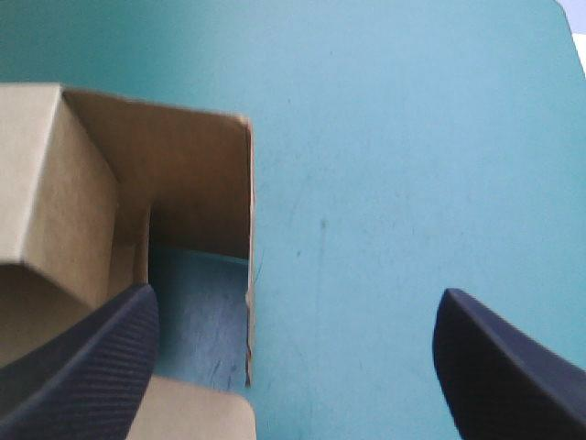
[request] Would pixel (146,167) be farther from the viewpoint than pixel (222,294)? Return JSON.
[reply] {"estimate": false}
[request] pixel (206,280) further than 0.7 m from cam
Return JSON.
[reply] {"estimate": false}
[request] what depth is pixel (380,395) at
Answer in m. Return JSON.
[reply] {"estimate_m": 0.362}
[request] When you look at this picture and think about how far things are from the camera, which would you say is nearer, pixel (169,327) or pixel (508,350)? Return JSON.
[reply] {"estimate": "pixel (508,350)"}
